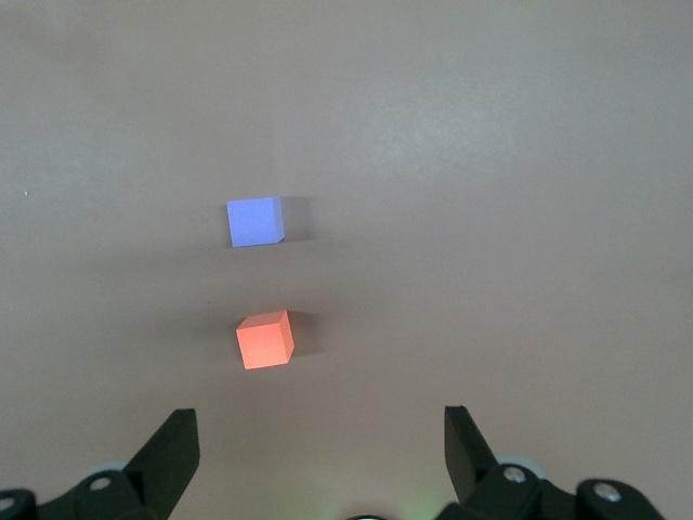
Prompt: Suppose a hand presses on the camera-view left side of the blue block near [256, 222] and shoves it sideways; will the blue block near [256, 222] go toward the gripper or away from the gripper?
Response: toward the gripper

Prompt: To open up the sideways distance to the blue block near [256, 222], should the arm shift left or right as seen by the wrist camera?
Response: right

Prompt: Suppose the gripper picks items starting from the bottom of the frame and working up. Which of the blue block near [256, 222] or the orange block near [265, 338] does it pick second?
Response: the blue block

